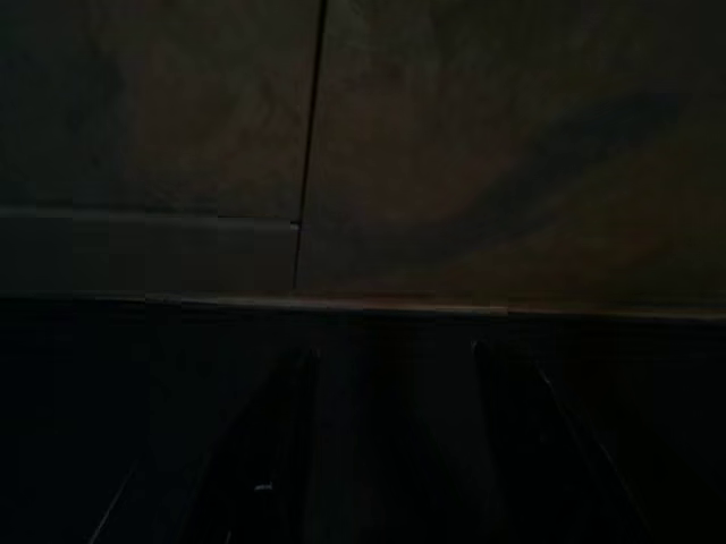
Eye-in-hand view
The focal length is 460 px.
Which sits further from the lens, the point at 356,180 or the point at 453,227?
the point at 453,227
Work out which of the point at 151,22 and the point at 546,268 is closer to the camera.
the point at 151,22
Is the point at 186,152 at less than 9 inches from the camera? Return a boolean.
false
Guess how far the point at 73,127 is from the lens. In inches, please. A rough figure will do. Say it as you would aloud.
eleven inches
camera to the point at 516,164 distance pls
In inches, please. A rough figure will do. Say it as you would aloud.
thirteen inches
